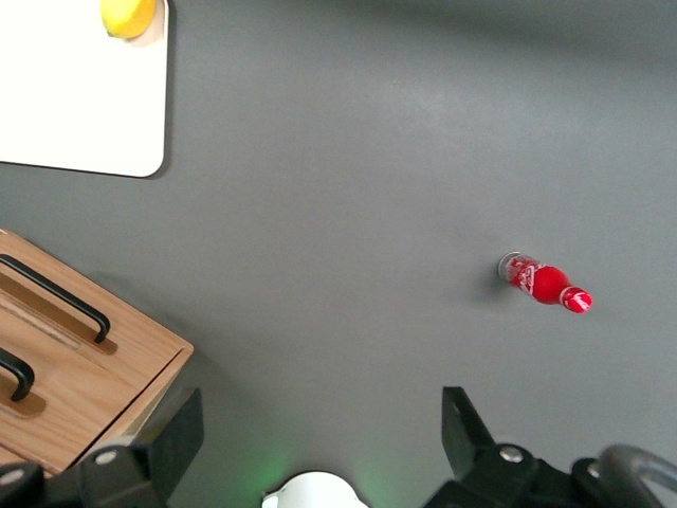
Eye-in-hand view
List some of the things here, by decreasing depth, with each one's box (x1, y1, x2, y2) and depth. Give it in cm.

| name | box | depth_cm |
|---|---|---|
| white tray | [0, 0, 169, 177] | 57.6 |
| red soda bottle | [498, 252, 592, 313] | 51.3 |
| wooden drawer box | [0, 230, 193, 474] | 47.8 |

